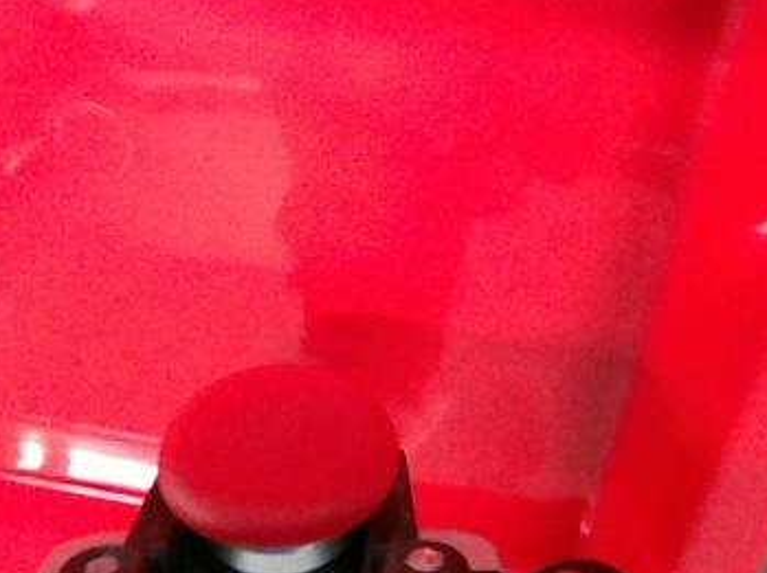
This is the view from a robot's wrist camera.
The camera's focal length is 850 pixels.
Grasp planning: width of the red button located at <282, 457>? Measure in mm. Answer: 37 mm
